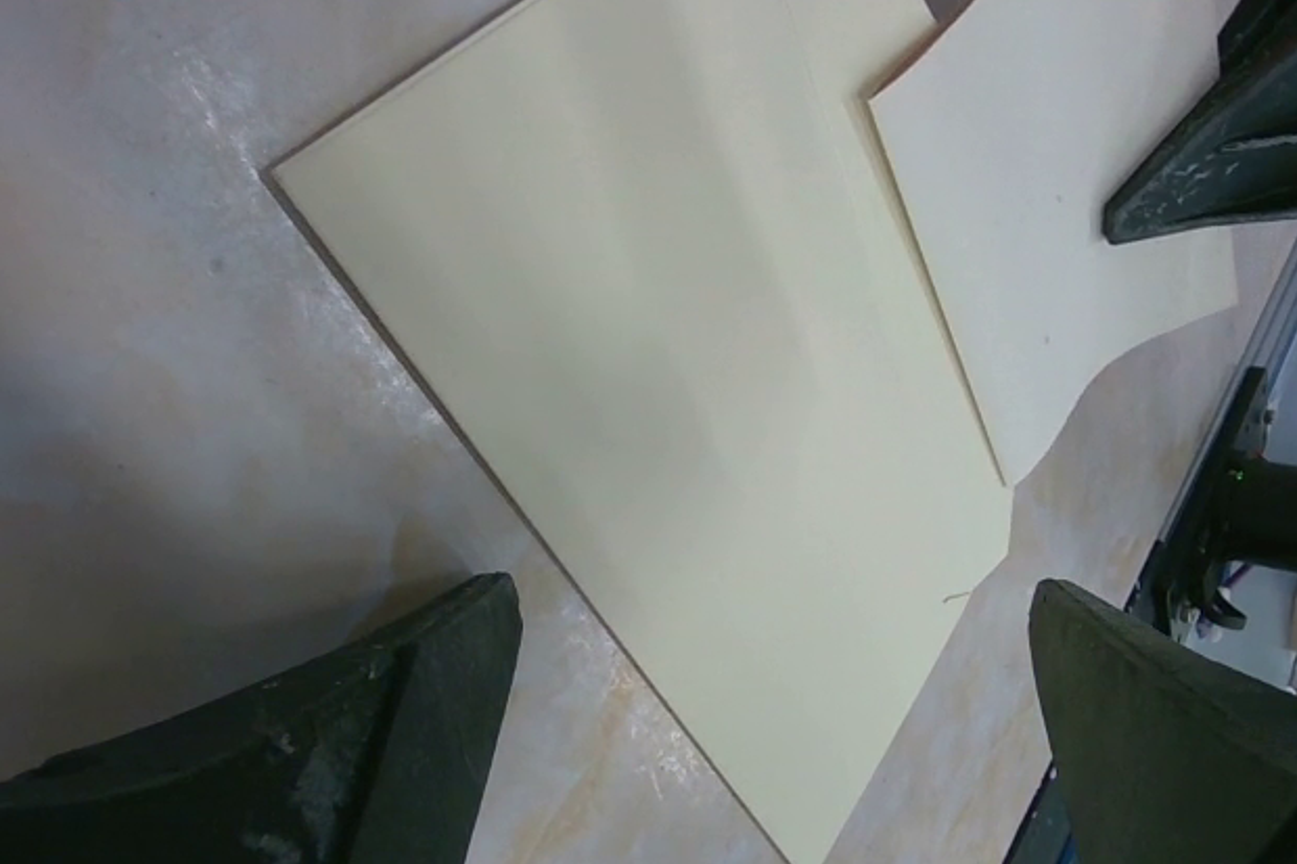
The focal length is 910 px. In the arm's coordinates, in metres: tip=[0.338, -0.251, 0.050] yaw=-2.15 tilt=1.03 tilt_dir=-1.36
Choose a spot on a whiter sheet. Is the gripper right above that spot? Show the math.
Whiter sheet: pixel (1065, 70)
Spot straight below the gripper: (613, 561)
Gap right in the picture ~ 0.138 m
Gap up in the picture ~ 0.108 m
Picture right, in the arm's axes = (cos(yaw), sin(yaw)) = (cos(-2.15), sin(-2.15)) = (-0.547, -0.837)
Picture up, in the arm's axes = (-sin(yaw), cos(yaw)) = (0.837, -0.547)
Move = gap right * picture right + gap up * picture up = 0.138 * (-0.547, -0.837) + 0.108 * (0.837, -0.547) = (0.015, -0.175) m
New position = tip + move = (0.338, -0.251) + (0.015, -0.175) = (0.353, -0.426) m
Distance to move = sqrt(0.015**2 + (-0.175)**2) = 0.176 m
Lined up (within 0.02 m)? 0.176 >= 0.02, so no
